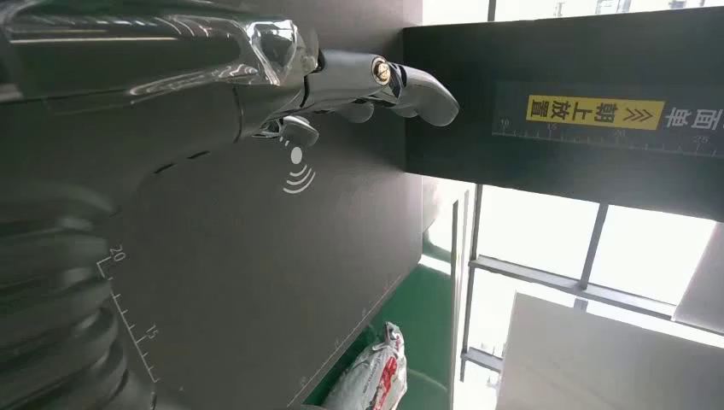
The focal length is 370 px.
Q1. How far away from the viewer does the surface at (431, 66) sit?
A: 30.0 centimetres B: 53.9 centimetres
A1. A: 30.0 centimetres

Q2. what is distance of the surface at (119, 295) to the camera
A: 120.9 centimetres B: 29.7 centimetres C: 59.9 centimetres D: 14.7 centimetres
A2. D: 14.7 centimetres

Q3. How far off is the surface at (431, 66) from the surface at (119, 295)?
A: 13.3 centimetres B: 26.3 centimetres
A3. B: 26.3 centimetres

